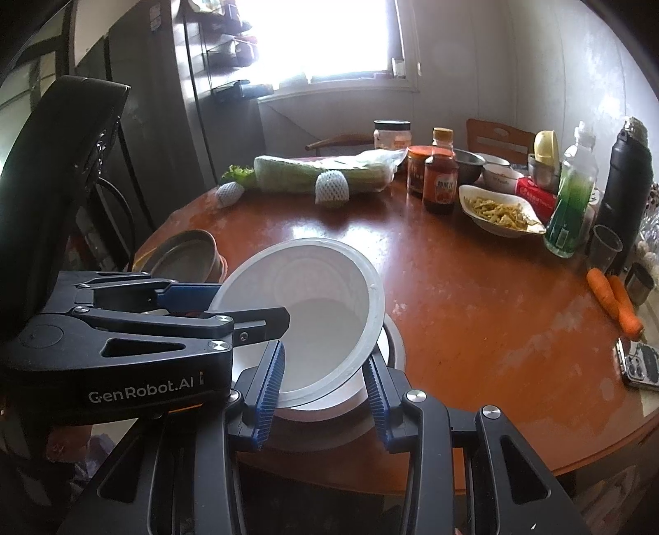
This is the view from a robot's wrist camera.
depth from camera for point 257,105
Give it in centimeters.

117 centimeters

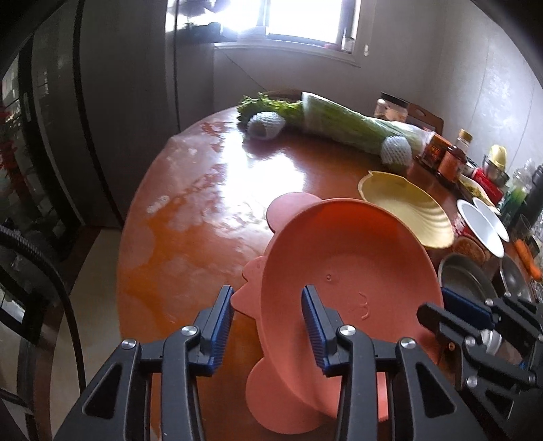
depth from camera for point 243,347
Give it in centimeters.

13 centimeters

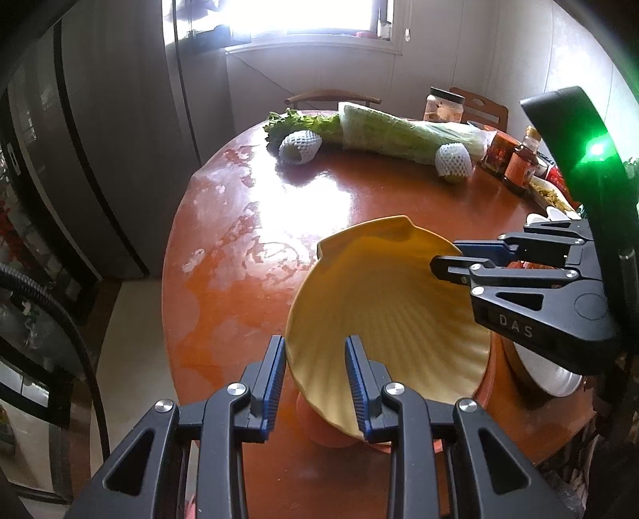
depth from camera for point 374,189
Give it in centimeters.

31 centimeters

